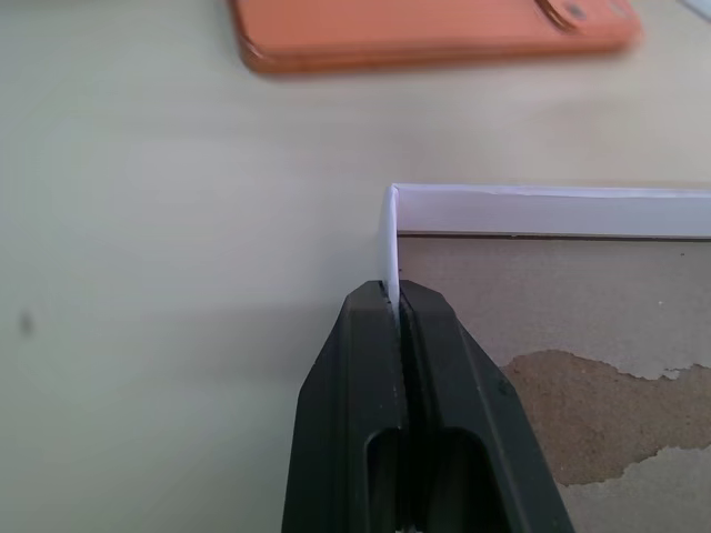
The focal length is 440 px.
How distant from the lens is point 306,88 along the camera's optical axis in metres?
0.150

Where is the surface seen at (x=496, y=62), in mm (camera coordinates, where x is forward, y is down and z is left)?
(174, -81, -58)

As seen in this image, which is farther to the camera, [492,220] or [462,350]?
[492,220]

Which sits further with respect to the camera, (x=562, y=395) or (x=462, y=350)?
(x=562, y=395)

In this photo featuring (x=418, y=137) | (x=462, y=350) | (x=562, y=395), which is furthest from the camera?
(x=418, y=137)

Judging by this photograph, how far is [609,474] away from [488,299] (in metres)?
0.045

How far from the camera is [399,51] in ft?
0.521

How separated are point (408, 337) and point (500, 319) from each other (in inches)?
1.71

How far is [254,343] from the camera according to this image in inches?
3.97

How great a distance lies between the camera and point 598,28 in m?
0.182

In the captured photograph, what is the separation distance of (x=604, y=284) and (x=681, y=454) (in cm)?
4.2

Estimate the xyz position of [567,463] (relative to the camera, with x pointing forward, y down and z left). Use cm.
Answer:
(9.1, 4.2, -4.6)

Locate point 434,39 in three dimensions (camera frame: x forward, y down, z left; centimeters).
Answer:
(16.4, -8.5, -3.2)

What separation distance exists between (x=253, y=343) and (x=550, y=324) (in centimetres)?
7.2

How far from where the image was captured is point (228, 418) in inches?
3.55

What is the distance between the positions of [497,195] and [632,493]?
70 millimetres

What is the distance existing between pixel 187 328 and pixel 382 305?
5.0 centimetres

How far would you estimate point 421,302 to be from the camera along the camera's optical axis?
0.263 feet

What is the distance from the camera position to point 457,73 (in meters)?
0.165

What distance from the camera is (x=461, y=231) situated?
11.4 centimetres

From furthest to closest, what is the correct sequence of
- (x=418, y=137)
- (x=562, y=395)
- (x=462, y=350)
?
(x=418, y=137) > (x=562, y=395) > (x=462, y=350)

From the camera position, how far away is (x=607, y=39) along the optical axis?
0.183m
